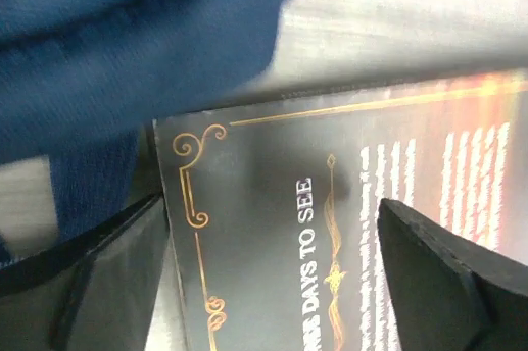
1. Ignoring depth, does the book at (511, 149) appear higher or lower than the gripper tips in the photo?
higher
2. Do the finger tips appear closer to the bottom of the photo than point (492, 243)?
no
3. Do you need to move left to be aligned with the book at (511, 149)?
no
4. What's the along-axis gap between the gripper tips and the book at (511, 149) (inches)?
2
